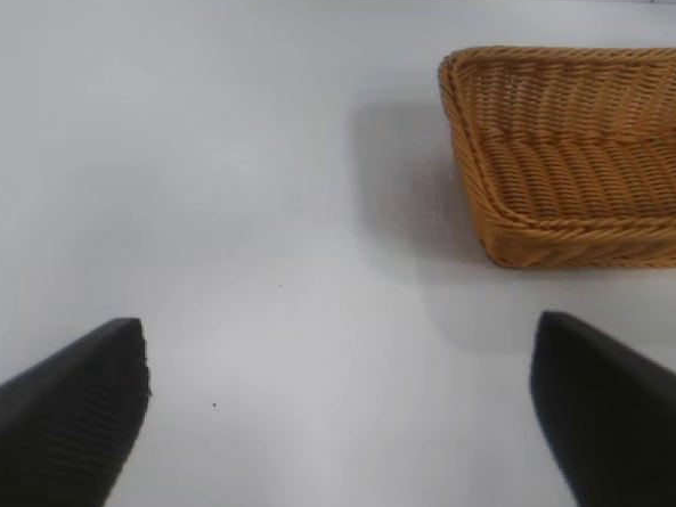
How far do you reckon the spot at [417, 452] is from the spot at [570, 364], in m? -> 0.280
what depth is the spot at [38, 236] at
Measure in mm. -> 441
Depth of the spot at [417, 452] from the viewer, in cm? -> 36.1
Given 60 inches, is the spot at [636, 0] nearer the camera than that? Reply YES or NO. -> YES
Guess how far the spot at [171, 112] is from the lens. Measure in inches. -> 20.9
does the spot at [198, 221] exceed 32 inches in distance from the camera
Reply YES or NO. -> NO
